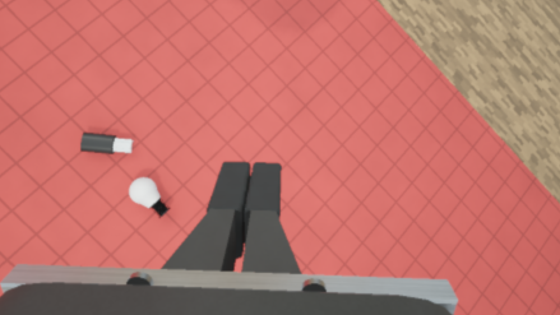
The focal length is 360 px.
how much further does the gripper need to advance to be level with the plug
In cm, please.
18.0 cm
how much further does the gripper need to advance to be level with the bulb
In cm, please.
16.1 cm
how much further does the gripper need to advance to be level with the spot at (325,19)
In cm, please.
31.0 cm
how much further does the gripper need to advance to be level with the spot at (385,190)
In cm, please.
23.1 cm
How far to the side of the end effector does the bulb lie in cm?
Left by 11.0 cm
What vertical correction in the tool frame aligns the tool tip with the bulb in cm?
Down by 11.6 cm
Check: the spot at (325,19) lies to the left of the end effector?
Nope
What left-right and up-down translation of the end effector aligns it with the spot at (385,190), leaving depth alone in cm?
Right by 12.2 cm, down by 15.3 cm
